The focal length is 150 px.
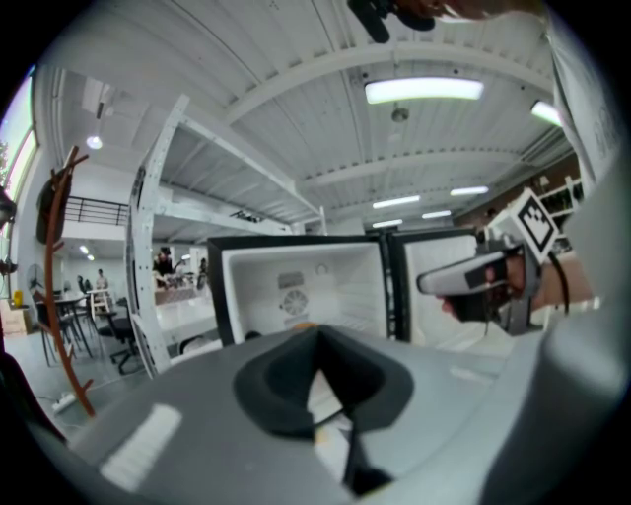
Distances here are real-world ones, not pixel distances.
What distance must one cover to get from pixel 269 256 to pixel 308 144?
2.228 meters

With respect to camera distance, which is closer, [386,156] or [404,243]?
[404,243]

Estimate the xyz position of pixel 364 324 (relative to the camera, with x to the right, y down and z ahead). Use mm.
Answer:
(140, 214, 405)

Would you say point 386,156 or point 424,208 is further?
point 424,208

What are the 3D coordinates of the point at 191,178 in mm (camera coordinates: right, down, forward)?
(-842, -505, 764)

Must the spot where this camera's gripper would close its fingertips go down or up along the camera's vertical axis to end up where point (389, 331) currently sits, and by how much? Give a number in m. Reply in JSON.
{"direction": "down", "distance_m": 0.182}

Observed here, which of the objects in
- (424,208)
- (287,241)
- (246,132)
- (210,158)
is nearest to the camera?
(287,241)

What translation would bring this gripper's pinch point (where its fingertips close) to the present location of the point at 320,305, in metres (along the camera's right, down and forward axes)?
(0.006, 0.134, 0.404)

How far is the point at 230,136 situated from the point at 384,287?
1925 millimetres

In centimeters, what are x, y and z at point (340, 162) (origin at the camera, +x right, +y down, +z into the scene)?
(41.8, -160.1, 237.1)

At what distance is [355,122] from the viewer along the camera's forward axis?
1517mm

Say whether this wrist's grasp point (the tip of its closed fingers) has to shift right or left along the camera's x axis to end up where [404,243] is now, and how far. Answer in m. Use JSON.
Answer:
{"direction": "right", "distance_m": 0.226}

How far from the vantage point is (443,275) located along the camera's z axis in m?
0.135

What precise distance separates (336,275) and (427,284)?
404 millimetres

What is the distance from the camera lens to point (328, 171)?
2.628 metres

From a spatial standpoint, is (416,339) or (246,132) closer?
(416,339)

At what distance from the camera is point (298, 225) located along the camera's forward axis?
231.5 centimetres

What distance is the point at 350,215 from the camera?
4881 millimetres

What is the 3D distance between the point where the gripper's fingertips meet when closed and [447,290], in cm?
13.9

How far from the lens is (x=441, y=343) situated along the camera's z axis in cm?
34.4

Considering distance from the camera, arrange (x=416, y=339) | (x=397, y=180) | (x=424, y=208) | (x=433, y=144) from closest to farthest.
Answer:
(x=416, y=339), (x=433, y=144), (x=397, y=180), (x=424, y=208)

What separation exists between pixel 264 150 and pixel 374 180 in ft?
7.879

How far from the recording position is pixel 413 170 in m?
2.623

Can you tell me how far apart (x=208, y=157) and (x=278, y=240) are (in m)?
0.835

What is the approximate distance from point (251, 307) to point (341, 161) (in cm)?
270.2

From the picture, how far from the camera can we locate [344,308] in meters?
0.522

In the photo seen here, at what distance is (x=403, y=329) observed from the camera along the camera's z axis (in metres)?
0.345
